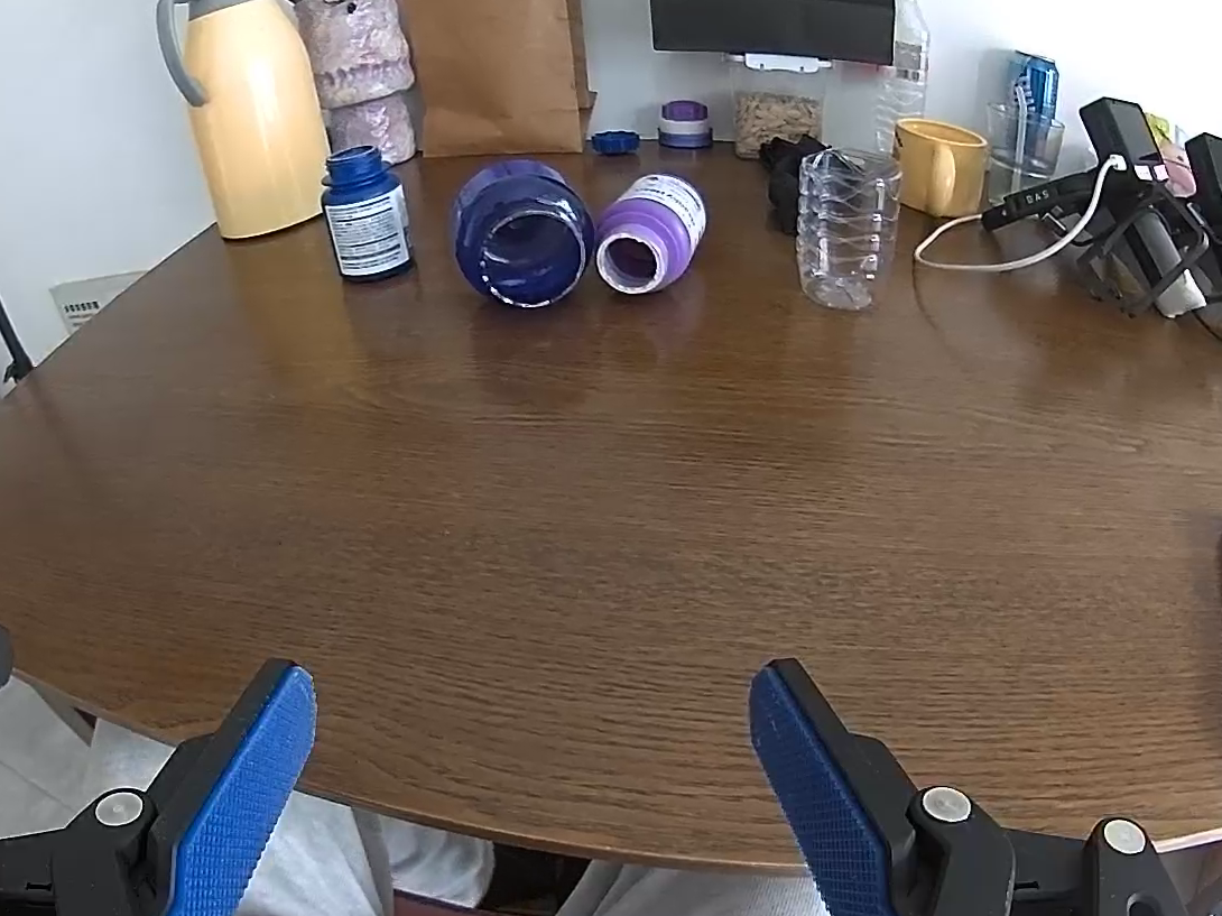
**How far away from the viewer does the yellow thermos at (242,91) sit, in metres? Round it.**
It's 0.54 metres away.

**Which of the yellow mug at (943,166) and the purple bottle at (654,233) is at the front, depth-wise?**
That's the purple bottle.

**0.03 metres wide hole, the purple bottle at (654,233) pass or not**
No

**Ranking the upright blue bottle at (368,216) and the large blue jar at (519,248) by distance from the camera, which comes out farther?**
The upright blue bottle is farther.

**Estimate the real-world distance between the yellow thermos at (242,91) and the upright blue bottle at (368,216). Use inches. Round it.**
approx 10 inches

